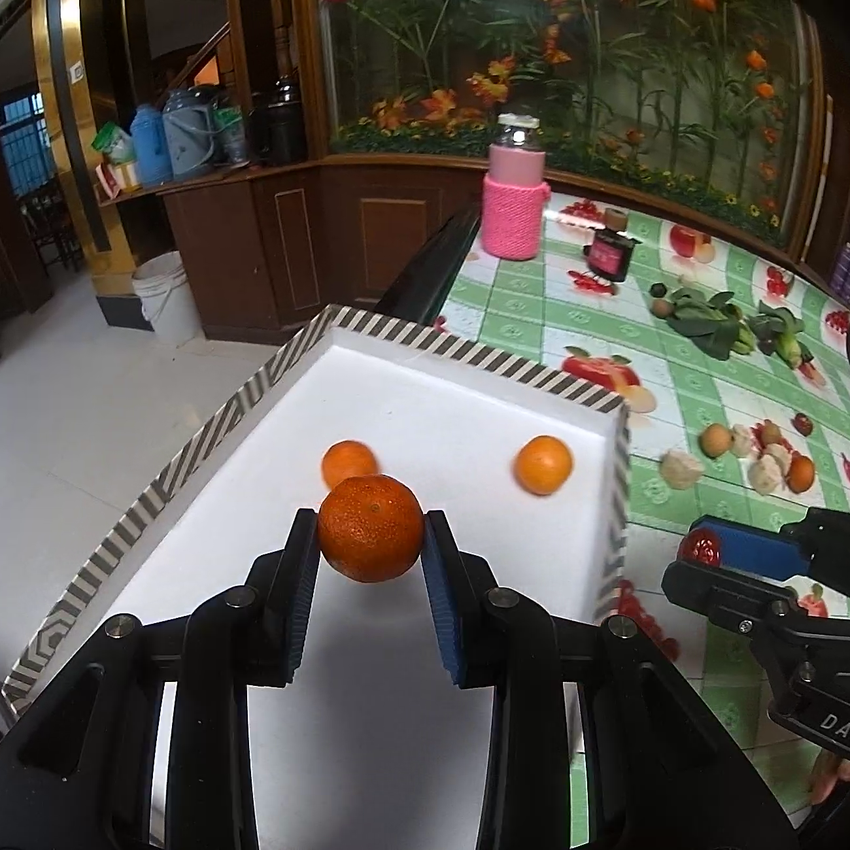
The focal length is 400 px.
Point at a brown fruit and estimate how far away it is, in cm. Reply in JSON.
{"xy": [371, 520], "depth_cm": 10.6}
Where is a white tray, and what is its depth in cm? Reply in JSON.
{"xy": [371, 750], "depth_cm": 13.2}
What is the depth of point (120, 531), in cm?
16.7
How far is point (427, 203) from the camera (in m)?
1.181
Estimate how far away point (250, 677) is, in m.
0.065
